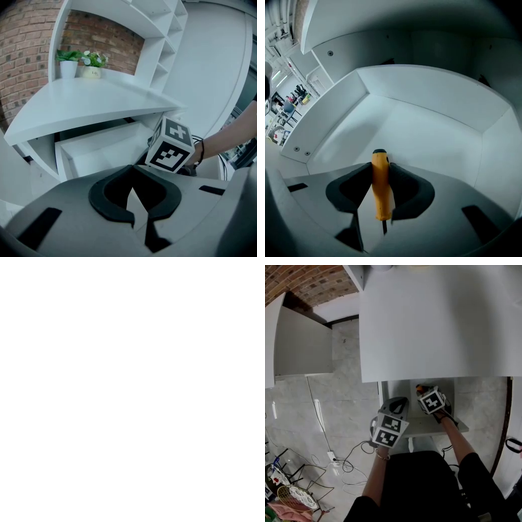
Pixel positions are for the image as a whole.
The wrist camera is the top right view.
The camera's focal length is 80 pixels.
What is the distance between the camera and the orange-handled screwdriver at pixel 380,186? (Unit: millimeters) approximately 90 millimeters
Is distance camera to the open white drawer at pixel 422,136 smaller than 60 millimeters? no
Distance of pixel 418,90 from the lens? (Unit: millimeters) approximately 145 millimeters
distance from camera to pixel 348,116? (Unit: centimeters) approximately 17.9 centimeters
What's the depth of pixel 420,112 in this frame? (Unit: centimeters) approximately 15.0 centimeters
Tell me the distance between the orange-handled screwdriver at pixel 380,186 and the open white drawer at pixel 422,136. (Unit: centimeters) approximately 10.1 centimeters
